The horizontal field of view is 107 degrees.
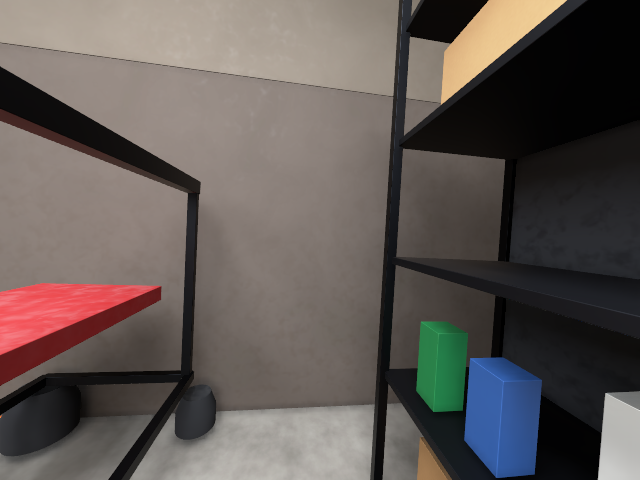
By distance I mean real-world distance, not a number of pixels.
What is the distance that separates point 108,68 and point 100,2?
1.009 ft

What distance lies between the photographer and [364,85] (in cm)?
134.2

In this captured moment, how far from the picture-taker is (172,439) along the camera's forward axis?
1114 millimetres

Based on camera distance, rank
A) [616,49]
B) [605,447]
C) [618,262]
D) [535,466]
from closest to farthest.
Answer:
[616,49], [605,447], [535,466], [618,262]

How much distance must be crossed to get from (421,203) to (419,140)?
691mm

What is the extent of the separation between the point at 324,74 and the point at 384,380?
4.927 feet

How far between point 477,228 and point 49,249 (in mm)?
2312

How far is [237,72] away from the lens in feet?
4.100

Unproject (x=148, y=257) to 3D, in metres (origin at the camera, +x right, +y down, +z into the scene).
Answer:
(-0.880, 0.090, 1.226)

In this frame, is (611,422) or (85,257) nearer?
(611,422)

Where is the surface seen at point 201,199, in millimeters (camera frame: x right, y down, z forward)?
(-621, -212, 1251)

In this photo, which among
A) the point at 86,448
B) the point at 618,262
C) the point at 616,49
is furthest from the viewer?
the point at 86,448

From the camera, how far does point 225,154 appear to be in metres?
1.260

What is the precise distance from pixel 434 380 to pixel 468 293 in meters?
1.016

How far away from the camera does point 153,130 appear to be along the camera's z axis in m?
1.210

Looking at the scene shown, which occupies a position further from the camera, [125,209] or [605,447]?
[125,209]

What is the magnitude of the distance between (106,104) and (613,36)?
5.724 feet

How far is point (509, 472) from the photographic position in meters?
0.485

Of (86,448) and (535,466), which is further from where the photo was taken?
(86,448)

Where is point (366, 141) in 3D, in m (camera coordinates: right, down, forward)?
(0.264, -0.560, 1.359)

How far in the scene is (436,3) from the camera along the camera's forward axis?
734 mm

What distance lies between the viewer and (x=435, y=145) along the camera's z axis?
0.825m

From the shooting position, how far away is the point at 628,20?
339mm
